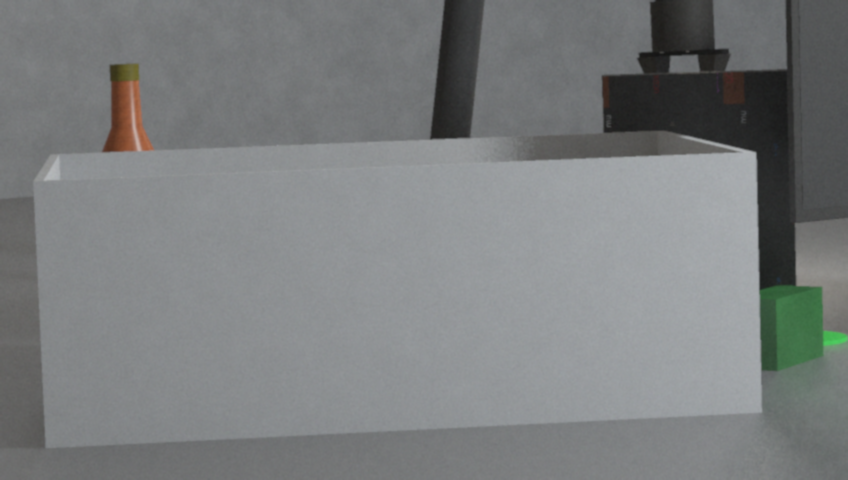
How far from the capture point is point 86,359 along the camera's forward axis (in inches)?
86.03

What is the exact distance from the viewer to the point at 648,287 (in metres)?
2.229

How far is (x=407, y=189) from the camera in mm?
2200

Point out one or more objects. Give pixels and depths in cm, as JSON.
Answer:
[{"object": "block", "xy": [790, 326], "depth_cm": 250.9}]

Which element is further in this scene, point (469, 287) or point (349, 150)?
point (349, 150)

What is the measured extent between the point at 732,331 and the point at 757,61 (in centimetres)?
390.9

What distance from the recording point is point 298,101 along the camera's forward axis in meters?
5.466

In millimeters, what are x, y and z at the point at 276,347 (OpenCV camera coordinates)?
(-122, 89, 2200)

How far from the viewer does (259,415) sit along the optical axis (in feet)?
7.231

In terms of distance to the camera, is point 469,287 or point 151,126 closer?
point 469,287

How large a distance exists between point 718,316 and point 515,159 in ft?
1.391

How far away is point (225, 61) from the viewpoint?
537.3 centimetres

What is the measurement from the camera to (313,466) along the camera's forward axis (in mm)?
2060

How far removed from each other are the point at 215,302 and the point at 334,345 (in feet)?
0.344

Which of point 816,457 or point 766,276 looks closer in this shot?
point 816,457

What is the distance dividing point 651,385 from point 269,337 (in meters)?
0.324

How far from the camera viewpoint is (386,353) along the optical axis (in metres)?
2.210

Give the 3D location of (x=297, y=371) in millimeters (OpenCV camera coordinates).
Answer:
(-105, 109, 2204)
